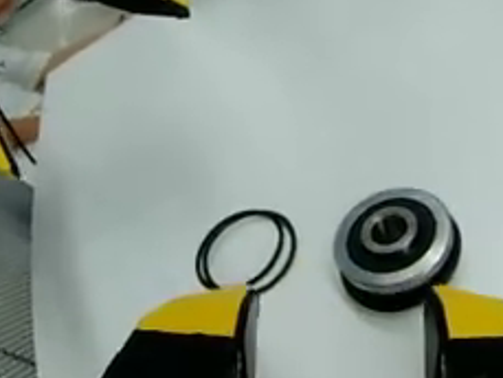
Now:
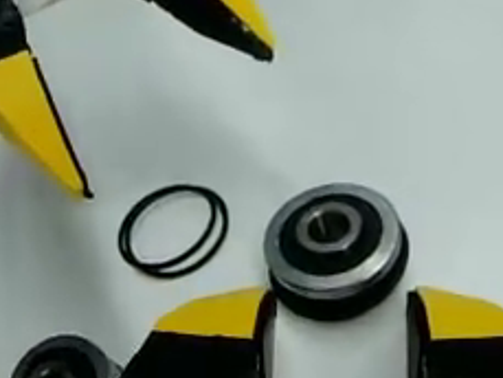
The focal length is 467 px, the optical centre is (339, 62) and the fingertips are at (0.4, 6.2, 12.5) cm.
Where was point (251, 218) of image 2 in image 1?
[318, 232]
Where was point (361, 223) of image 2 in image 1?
[417, 222]
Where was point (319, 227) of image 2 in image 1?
[380, 230]
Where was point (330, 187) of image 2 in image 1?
[386, 194]
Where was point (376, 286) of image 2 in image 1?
[435, 277]
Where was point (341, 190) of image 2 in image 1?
[396, 194]
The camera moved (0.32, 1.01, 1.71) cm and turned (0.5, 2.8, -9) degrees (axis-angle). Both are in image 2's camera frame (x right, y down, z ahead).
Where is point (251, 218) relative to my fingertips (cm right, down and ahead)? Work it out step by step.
Same point in image 1: (318, 232)
Lens distortion: too large to triangulate
Depth by eye ≈ 16.4 cm
Right of the camera ≈ -3.3 cm
Down from the camera ≈ 5.8 cm
Offset = (right, down, depth) - fingertips = (-3.3, 5.8, 16.4) - (0.4, 6.2, 12.5) = (-3.7, -0.4, 3.9) cm
Between the fingers? no
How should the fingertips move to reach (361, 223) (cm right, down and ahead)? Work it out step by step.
Same point in image 1: (417, 222)
Lens distortion: too large to triangulate
Depth by eye ≈ 13.1 cm
Right of the camera ≈ 0.6 cm
Down from the camera ≈ 4.7 cm
Offset = (right, down, depth) - fingertips = (0.6, 4.7, 13.1) - (0.4, 6.2, 12.5) = (0.2, -1.5, 0.6) cm
Between the fingers? maybe
